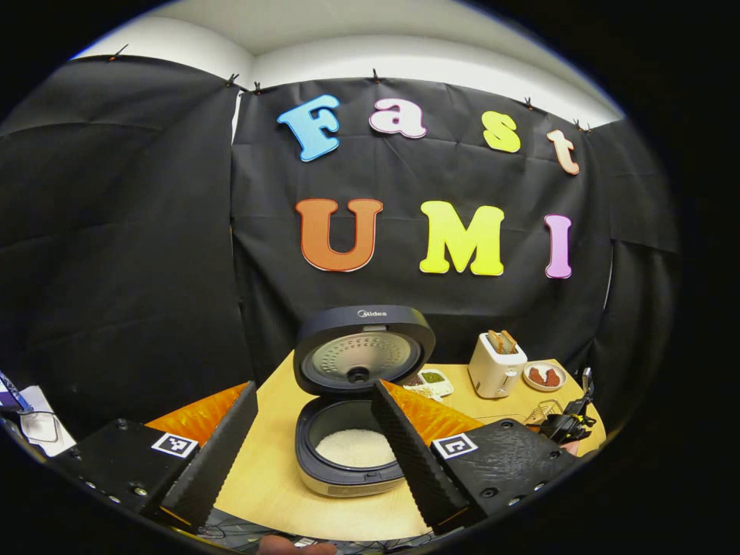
Let me know the depth of pixel (452,371).
A) 0.482 meters
B) 0.723 meters
B
Tell me the distance from the viewpoint to pixel (336,384).
A) 0.403 meters
B) 0.170 meters
C) 0.262 meters
D) 0.621 meters
A
Where along the depth axis is pixel (311,225), counting from the camera?
A) 0.849 meters
B) 1.651 meters
A
